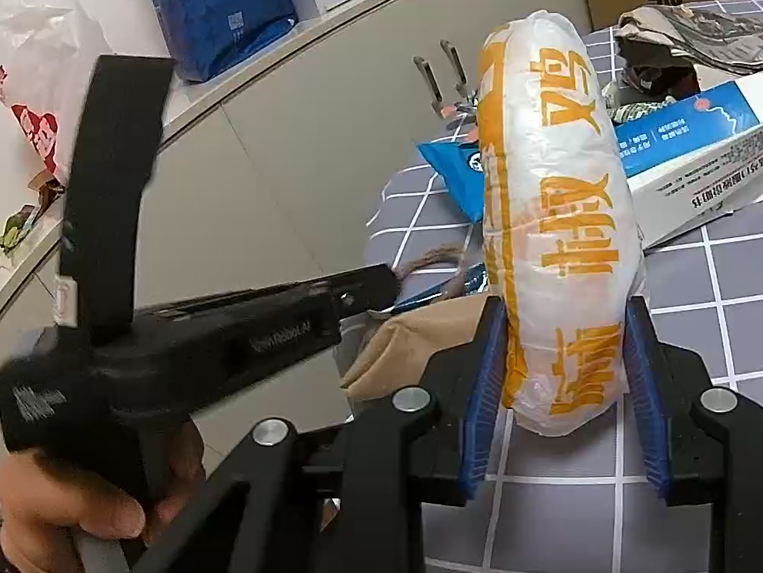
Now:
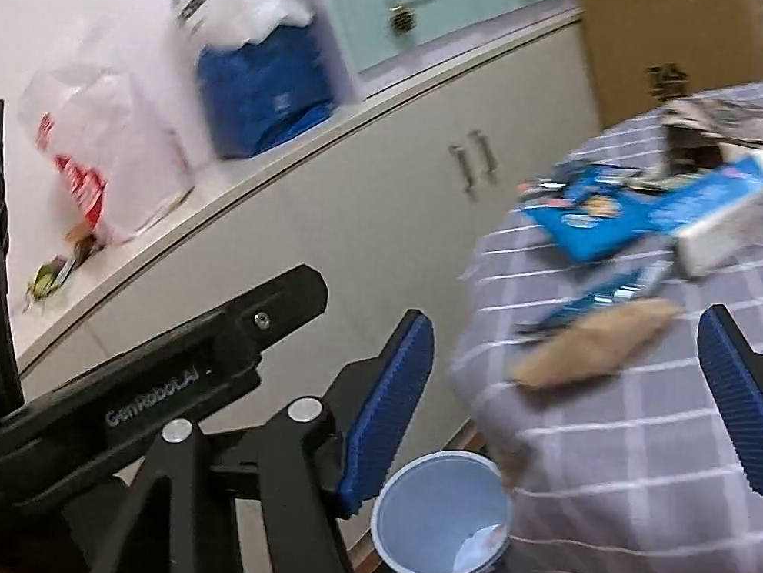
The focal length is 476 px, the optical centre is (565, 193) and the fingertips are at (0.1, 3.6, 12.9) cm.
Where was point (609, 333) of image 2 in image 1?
[446, 328]
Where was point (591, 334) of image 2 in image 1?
[418, 327]
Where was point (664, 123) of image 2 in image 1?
[618, 35]
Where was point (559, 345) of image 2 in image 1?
[378, 340]
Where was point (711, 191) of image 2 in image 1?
[673, 129]
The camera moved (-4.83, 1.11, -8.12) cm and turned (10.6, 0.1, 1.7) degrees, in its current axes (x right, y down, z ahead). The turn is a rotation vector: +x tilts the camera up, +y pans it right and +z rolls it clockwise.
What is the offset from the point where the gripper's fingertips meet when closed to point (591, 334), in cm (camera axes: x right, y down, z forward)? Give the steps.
In image 1: (418, 327)
Lens distortion: small
With the camera's turn undone = (418, 327) rotated by (-10.6, -0.1, -1.7) degrees = (412, 433)
Shift in x = 412 − 591 = -179 px
Pixels from centre = 412 − 565 = -153 px
Depth = (focal length × move right − pixels from centre × move ahead) / shift = (476 × (-4.83) − (-153) × (-8.12)) / (-179) = (-2299.08 − 1242.36) / (-179) = -3541.44 / (-179) = 19.8 cm
Right of the camera ≈ 1.1 cm
Down from the camera ≈ 6.1 cm
From the fingertips = (right, down, depth) − fingertips = (1.1, 6.1, 19.8) − (0.1, 3.6, 12.9) = (1.0, 2.5, 6.9) cm
Between the fingers? no
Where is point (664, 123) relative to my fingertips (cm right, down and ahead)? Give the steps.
In image 1: (618, 35)
Lens distortion: small
With the camera's turn undone = (618, 35) rotated by (-10.6, -0.1, -1.7) degrees = (612, 127)
Shift in x = 612 − 664 = -52 px
Pixels from centre = 612 − 565 = 47 px
Depth = (focal length × move right − pixels from centre × move ahead) / shift = (476 × (-4.83) − 47 × (-8.12)) / (-52) = (-2299.08 − (-381.64)) / (-52) = -1917.44 / (-52) = 36.9 cm
Right of the camera ≈ 7.9 cm
Down from the camera ≈ -5.5 cm
From the fingertips = (right, down, depth) − fingertips = (7.9, -5.5, 36.9) − (0.1, 3.6, 12.9) = (7.8, -9.1, 24.0) cm
Between the fingers? no
